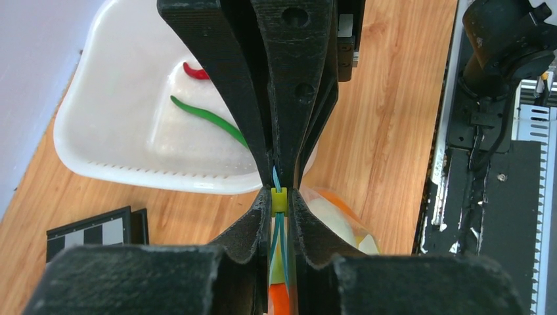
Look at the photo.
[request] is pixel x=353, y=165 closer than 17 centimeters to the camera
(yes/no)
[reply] No.
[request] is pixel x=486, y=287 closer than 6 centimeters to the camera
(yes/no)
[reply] Yes.
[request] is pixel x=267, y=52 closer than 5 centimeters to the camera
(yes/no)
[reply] No.
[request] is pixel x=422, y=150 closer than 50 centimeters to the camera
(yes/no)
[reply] Yes.
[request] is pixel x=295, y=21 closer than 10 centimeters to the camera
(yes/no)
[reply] Yes.
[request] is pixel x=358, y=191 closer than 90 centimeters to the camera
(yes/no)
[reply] Yes.
